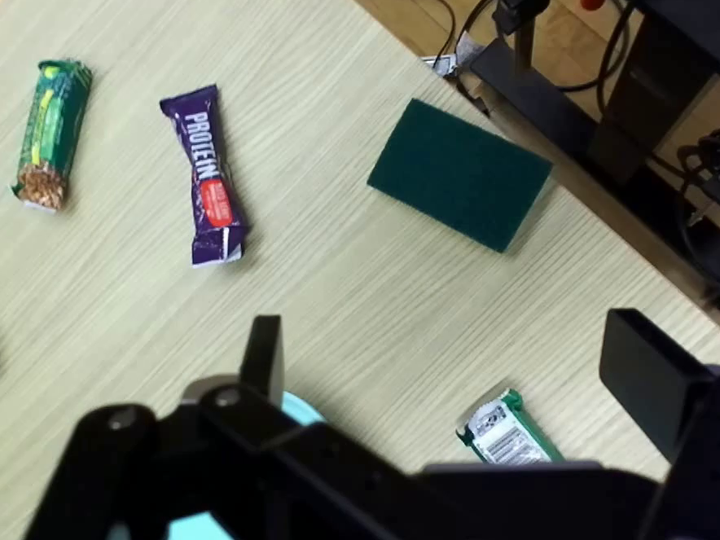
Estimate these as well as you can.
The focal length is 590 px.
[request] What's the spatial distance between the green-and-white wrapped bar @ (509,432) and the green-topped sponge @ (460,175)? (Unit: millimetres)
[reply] Close to 173 mm.
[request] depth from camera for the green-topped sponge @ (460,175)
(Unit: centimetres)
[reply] It's about 40.7 cm away.
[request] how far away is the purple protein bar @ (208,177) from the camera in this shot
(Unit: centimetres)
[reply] That's 45.3 cm.
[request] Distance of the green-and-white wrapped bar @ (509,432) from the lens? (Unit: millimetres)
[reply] Depth: 381 mm.
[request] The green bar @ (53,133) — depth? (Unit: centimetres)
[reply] It's 50.8 cm away.
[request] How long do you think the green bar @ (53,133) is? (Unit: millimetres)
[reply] 130 mm or so.
